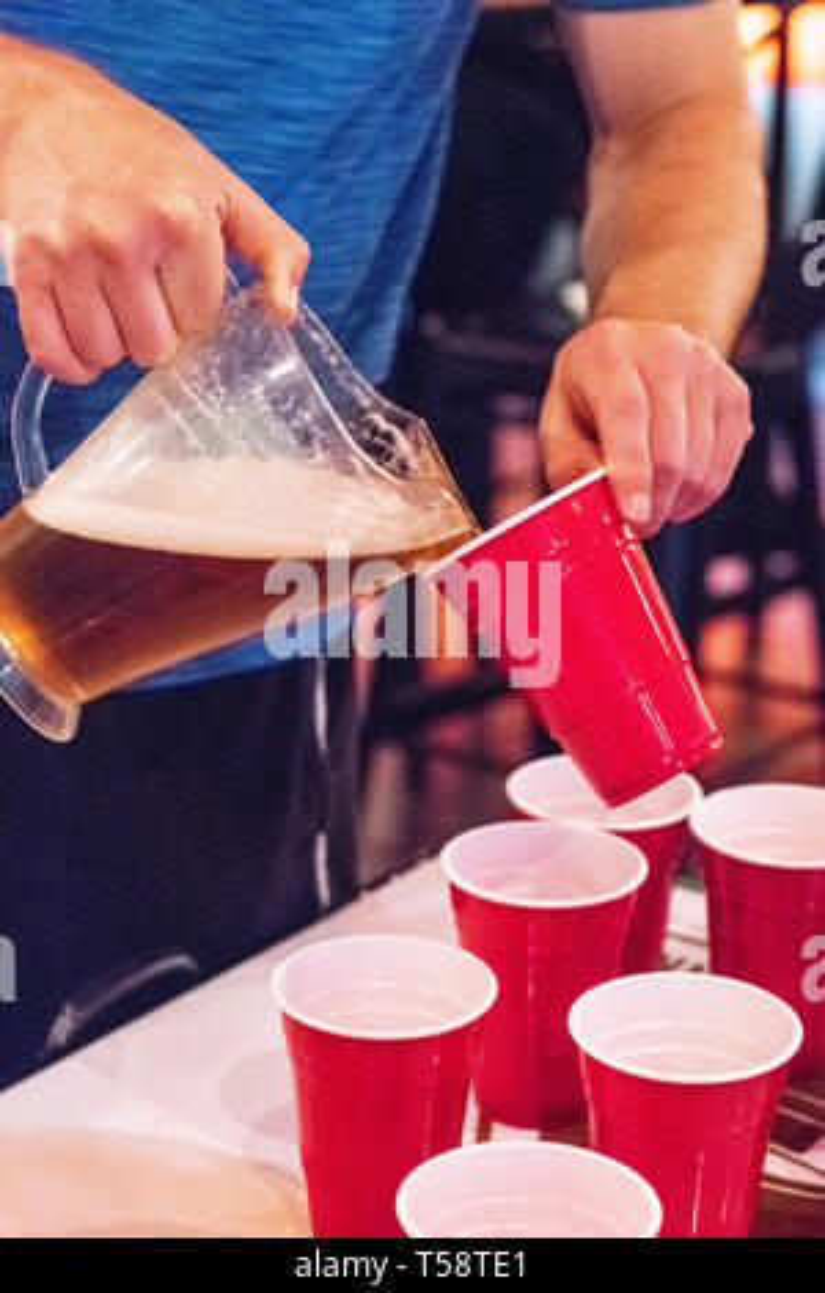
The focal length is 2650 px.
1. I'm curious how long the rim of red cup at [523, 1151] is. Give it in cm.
8.4 cm
